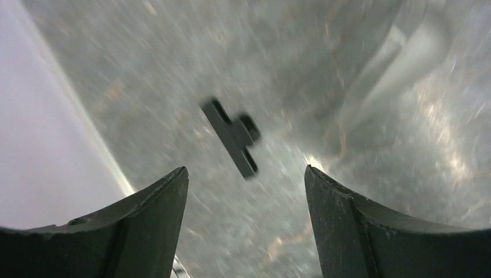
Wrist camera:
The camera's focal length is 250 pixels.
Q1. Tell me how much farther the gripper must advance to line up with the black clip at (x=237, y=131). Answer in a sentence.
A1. The along-axis distance from the fingertips to the black clip at (x=237, y=131) works out to 10.8 cm.

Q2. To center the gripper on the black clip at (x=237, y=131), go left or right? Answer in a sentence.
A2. In the photo, the black clip at (x=237, y=131) is found to the left of the gripper.

